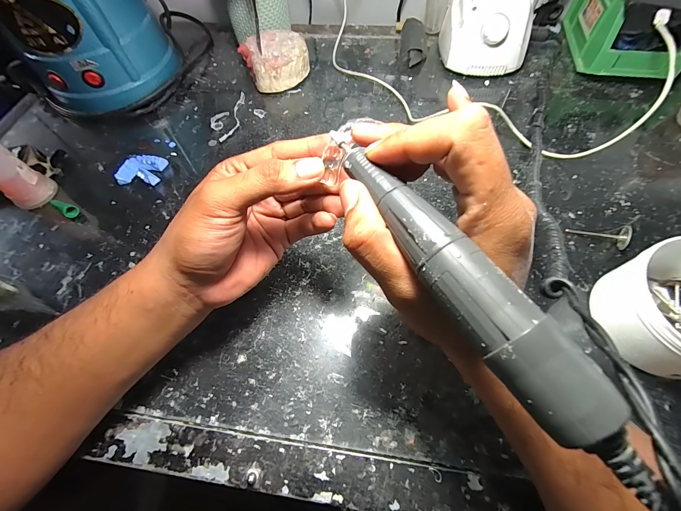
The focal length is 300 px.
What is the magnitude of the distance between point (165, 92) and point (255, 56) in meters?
0.139

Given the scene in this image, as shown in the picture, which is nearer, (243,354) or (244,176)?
(244,176)

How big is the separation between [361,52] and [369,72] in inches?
2.12

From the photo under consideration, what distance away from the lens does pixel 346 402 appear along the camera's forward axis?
235 mm

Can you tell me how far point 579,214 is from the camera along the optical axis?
308mm

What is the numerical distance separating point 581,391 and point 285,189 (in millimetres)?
158

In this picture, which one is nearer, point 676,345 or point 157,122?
point 676,345

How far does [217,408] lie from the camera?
9.36 inches

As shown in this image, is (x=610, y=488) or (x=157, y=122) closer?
(x=610, y=488)

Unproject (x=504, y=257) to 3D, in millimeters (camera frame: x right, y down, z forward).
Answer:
(68, 1, 125)

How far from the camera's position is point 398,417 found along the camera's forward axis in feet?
0.748

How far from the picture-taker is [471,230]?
0.126m

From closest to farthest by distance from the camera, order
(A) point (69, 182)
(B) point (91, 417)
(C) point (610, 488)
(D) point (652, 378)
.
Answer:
(C) point (610, 488) → (B) point (91, 417) → (D) point (652, 378) → (A) point (69, 182)

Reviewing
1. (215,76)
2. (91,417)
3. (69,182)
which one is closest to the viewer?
(91,417)

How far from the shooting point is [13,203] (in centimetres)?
33.2

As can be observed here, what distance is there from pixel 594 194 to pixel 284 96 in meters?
0.397

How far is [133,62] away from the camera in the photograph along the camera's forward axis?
0.381 meters

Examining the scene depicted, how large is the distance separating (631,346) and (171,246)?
1.068ft

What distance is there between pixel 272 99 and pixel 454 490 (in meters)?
0.470

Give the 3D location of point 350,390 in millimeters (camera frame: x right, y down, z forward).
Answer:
(8, 107, 239)

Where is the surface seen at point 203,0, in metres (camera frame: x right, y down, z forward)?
(-0.226, -0.420, 0.495)

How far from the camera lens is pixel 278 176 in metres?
0.172

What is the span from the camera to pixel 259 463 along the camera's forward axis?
219 mm
